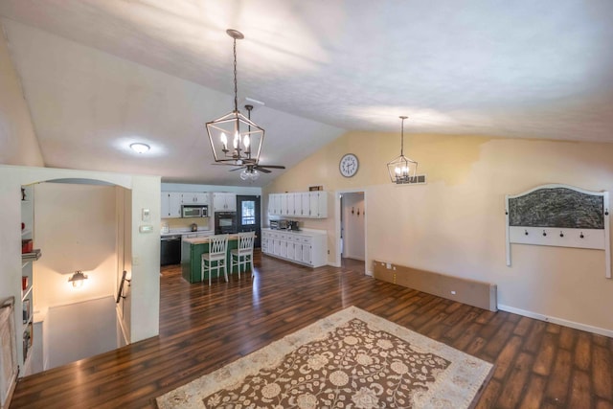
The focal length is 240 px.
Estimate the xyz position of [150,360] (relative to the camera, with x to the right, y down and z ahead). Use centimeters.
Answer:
(-175, 176, 275)

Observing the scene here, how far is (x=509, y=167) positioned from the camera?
12.6 feet

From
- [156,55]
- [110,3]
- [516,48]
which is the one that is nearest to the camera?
[516,48]

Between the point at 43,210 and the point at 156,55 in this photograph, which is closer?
the point at 156,55

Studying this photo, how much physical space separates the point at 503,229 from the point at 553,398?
240 centimetres

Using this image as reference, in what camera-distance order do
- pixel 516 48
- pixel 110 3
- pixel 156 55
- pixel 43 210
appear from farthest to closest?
pixel 43 210
pixel 156 55
pixel 110 3
pixel 516 48

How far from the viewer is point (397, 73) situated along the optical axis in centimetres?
199

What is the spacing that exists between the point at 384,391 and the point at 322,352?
31.2 inches

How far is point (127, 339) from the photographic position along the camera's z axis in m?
3.31

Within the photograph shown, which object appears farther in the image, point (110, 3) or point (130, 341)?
point (130, 341)

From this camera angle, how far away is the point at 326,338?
3131mm

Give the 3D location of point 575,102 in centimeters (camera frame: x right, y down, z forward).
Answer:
(197, -75, 179)

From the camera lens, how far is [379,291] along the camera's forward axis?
4781 mm

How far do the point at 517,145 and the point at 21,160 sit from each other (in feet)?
23.7

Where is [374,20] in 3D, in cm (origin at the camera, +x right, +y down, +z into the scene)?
(37, -102, 135)

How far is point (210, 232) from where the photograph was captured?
8.21 m

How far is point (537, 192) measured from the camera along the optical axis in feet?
11.7

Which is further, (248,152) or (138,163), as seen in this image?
(138,163)

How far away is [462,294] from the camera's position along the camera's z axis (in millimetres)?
4203

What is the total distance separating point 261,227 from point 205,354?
676 centimetres

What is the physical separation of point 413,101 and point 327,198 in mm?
4314

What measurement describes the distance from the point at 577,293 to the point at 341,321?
10.5ft

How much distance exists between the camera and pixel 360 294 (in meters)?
4.63
